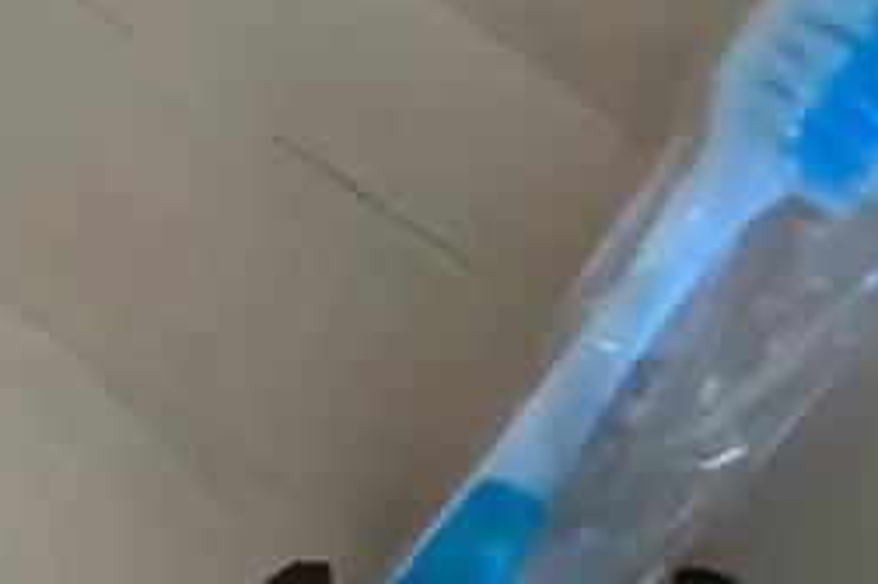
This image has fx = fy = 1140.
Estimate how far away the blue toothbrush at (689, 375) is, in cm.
10.1
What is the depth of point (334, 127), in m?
0.103
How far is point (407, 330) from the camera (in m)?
0.106
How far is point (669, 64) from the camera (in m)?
0.097
